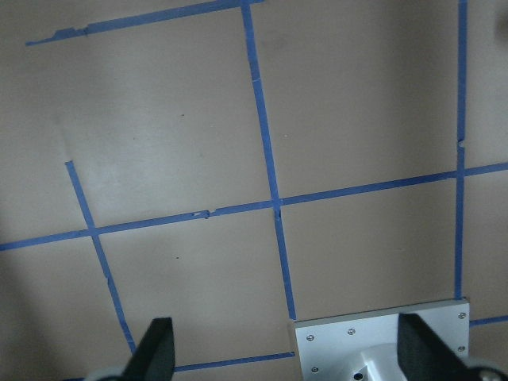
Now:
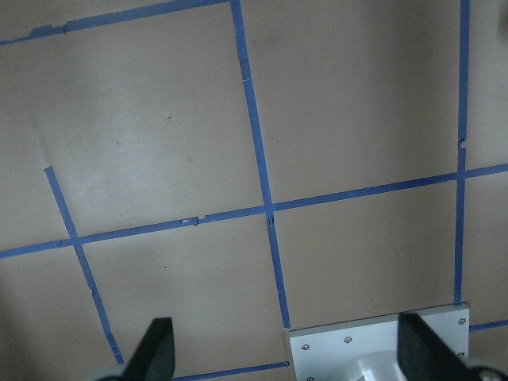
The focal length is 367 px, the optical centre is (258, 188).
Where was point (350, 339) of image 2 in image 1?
[353, 331]
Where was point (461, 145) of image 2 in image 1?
[460, 144]
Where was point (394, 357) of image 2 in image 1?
[395, 350]
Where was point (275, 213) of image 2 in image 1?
[282, 207]
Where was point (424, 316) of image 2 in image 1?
[424, 311]
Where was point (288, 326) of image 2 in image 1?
[294, 317]
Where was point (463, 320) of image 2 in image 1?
[464, 314]
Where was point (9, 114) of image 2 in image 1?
[34, 111]
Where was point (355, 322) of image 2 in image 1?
[357, 314]
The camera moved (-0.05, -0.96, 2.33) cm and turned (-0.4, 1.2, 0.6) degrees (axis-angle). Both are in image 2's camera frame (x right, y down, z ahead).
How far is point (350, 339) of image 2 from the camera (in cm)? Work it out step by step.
Match in image 1: (353, 331)
Lens distortion: small
With the camera's turn undone = (353, 331) rotated by (0.4, -1.2, -0.6) degrees = (346, 326)
Shift in y = 326 - 339 = -13 px
Pixels from centre = 326 - 188 = 138 px
Depth = (focal length * move down - pixels from centre * move ahead) / shift = (367 * (-0.96) - 138 * 2.33) / (-13) = (-352.32 - 321.54) / (-13) = -673.86 / (-13) = 51.8 cm
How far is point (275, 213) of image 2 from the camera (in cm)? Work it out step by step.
Match in image 1: (282, 207)
Lens distortion: small
With the camera's turn undone = (282, 207) rotated by (0.4, -1.2, -0.6) degrees = (274, 204)
Shift in y = 204 - 213 = -9 px, too small to triangulate
Estimated depth ≈ 45.5 cm
